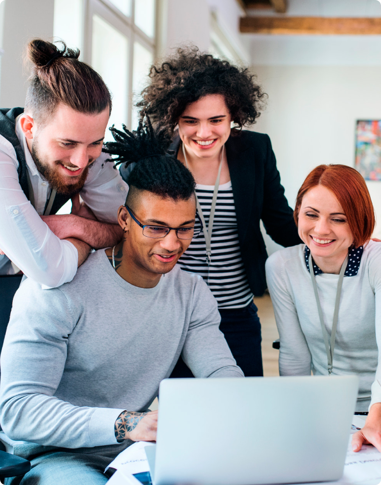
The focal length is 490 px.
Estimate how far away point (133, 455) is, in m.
1.061
